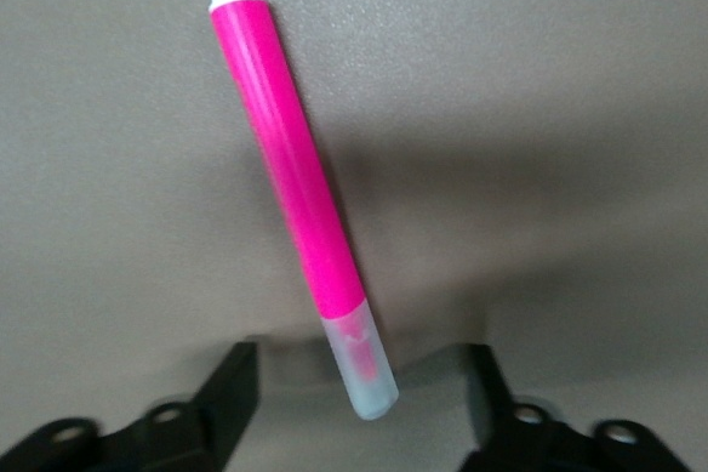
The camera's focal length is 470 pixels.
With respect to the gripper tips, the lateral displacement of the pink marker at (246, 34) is 27mm to the left.
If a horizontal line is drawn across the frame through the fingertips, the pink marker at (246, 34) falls above it.
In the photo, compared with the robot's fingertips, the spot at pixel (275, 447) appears lower.
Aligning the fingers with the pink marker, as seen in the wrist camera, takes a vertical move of 105mm up.
